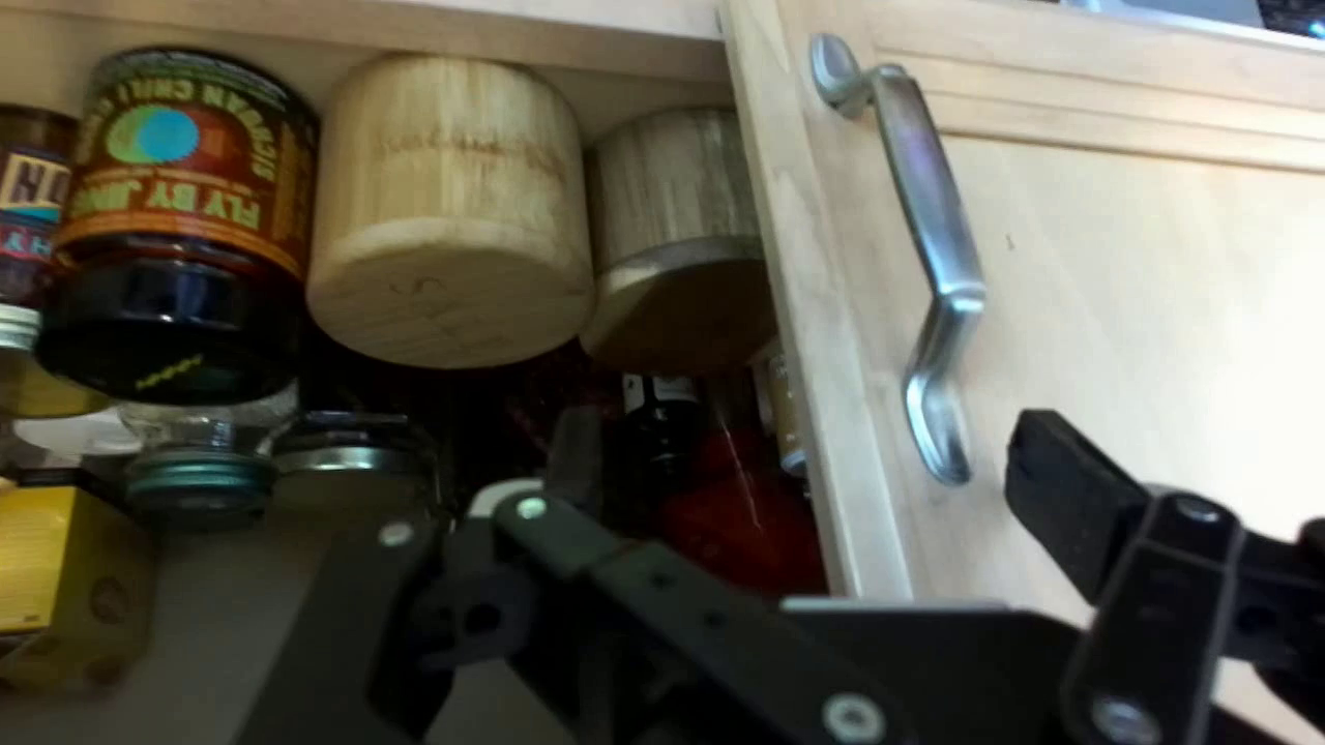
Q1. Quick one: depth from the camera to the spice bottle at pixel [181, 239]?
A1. The spice bottle at pixel [181, 239] has a depth from the camera of 19.8cm.

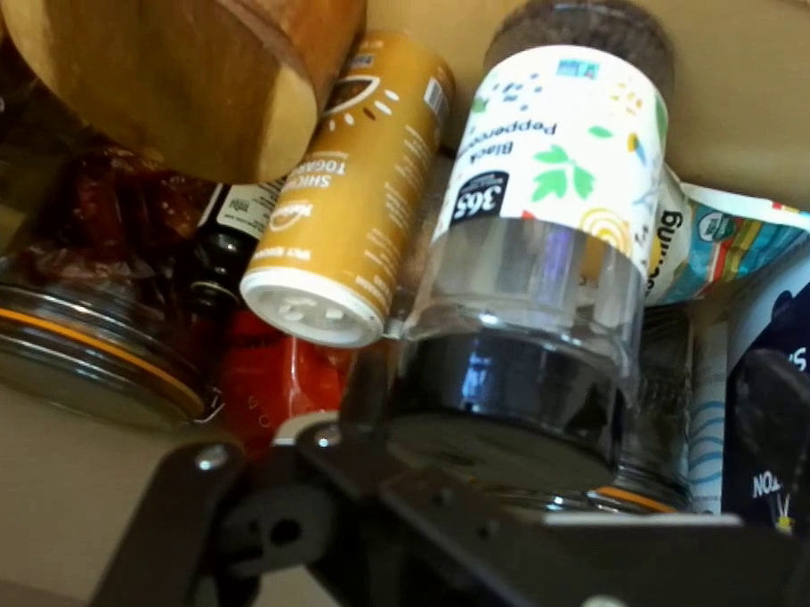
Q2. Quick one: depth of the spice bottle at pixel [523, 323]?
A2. The spice bottle at pixel [523, 323] has a depth from the camera of 15.7cm.

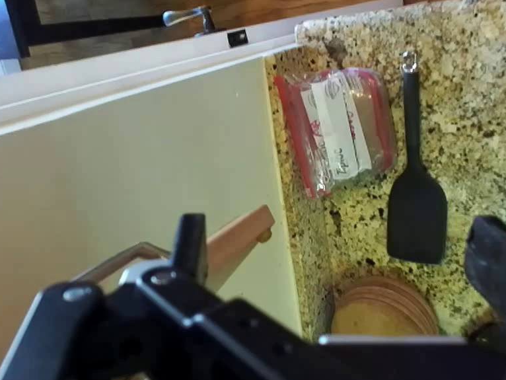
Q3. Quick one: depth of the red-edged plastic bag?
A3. The red-edged plastic bag has a depth from the camera of 73.4cm.

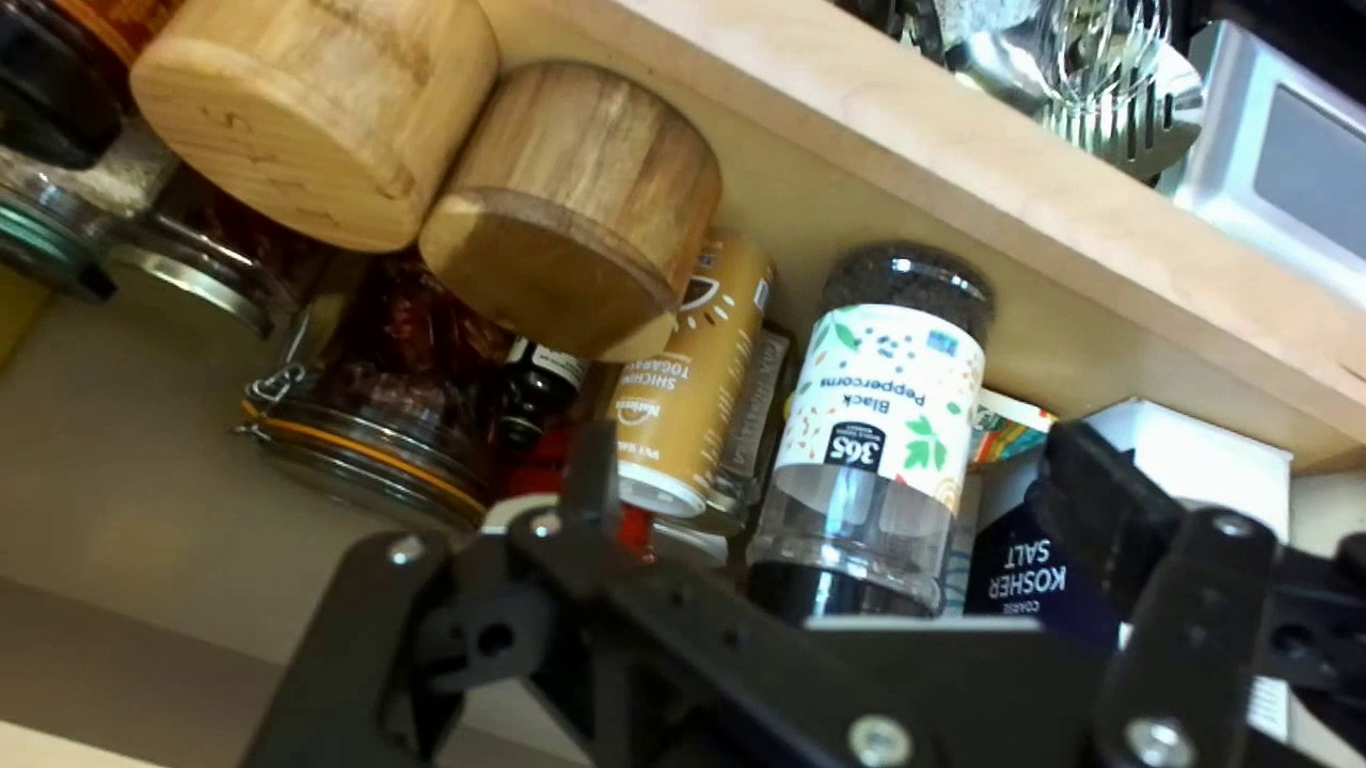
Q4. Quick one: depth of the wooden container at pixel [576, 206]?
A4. The wooden container at pixel [576, 206] has a depth from the camera of 24.1cm.

